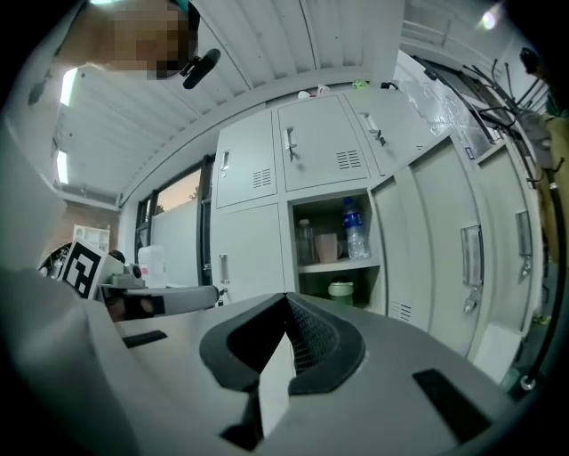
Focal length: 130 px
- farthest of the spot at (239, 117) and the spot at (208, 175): The spot at (208, 175).
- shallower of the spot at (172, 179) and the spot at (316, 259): The spot at (316, 259).
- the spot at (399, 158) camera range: 315 mm.
